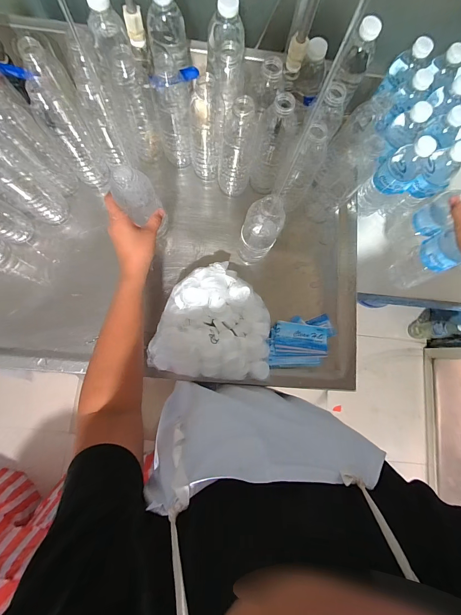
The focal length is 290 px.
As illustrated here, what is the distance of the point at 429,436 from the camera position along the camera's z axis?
4.613ft

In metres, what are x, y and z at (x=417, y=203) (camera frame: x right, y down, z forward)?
(0.395, -0.219, 0.610)

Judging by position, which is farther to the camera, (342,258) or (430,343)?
(430,343)

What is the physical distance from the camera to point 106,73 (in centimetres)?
47.7

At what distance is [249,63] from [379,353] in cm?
137.1

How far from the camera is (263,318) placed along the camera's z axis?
534 mm

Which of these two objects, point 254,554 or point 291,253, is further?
point 291,253

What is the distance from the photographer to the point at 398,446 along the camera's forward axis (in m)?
1.394

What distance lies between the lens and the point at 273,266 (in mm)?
603

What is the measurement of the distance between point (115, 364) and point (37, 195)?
14.40 inches

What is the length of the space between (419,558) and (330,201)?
1.884ft

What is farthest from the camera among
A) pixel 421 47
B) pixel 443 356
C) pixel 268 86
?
pixel 443 356

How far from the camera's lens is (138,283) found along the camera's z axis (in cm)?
44.1

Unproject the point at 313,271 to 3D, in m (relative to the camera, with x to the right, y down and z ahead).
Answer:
(0.172, -0.075, 0.598)

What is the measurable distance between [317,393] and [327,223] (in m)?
1.030

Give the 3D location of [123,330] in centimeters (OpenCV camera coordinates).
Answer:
(-15.5, 3.4, 41.8)

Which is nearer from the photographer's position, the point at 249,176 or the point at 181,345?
the point at 181,345

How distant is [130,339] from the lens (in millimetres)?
423

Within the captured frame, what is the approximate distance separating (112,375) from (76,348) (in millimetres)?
213

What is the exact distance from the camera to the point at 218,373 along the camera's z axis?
517 millimetres

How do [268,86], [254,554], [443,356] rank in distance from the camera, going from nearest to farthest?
[254,554] < [268,86] < [443,356]

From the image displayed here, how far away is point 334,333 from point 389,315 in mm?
1128

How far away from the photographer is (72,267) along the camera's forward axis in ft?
1.897
